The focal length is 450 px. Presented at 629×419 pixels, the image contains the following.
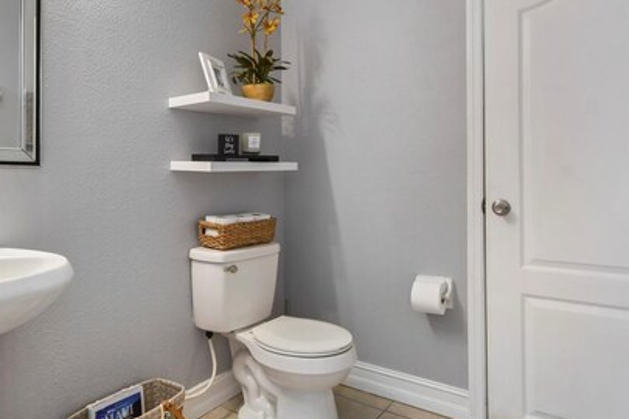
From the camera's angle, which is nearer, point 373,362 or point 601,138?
point 601,138

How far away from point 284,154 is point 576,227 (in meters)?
1.40

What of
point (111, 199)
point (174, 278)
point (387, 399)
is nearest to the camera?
point (111, 199)

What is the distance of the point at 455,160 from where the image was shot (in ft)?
6.89

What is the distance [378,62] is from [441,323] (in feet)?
4.14

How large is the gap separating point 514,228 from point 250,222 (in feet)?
3.64

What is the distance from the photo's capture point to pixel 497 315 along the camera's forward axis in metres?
2.07

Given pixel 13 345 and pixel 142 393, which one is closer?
pixel 13 345

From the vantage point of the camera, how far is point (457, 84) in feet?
6.78

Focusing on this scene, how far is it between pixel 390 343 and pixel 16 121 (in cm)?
189

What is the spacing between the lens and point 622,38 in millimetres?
1755

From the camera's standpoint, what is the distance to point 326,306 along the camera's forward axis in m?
2.50

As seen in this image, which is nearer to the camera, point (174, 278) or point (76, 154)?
point (76, 154)

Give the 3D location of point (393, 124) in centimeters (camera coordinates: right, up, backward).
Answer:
(37, 41, -222)

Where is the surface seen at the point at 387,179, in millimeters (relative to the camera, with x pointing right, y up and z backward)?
(344, 155, -2263)

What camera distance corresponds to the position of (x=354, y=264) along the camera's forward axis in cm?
239

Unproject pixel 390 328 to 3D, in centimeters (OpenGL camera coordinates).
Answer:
(36, -57, -233)

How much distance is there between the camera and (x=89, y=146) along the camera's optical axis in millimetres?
1532

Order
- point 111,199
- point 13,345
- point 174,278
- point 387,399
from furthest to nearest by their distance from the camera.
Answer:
point 387,399
point 174,278
point 111,199
point 13,345

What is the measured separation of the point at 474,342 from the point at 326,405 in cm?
71

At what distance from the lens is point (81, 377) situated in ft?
5.14

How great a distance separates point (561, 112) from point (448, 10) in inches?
25.7

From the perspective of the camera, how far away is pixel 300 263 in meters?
2.56
